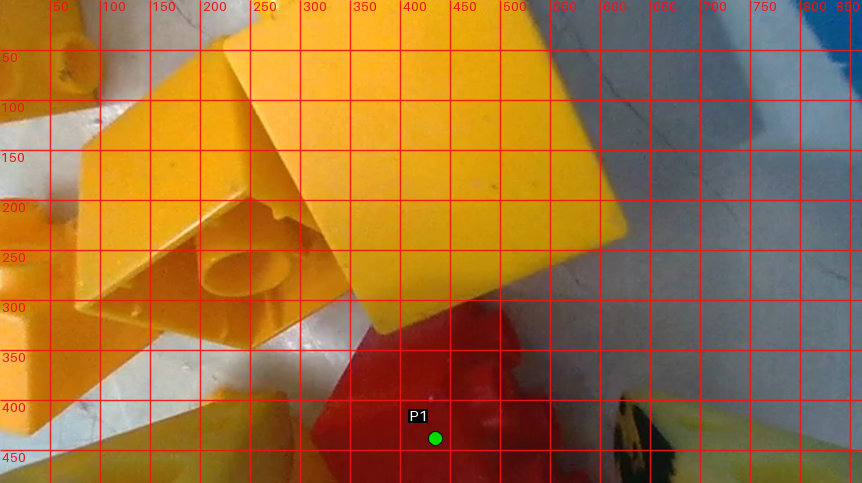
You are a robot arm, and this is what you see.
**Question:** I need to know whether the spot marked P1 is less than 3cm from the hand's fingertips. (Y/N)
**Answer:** Y

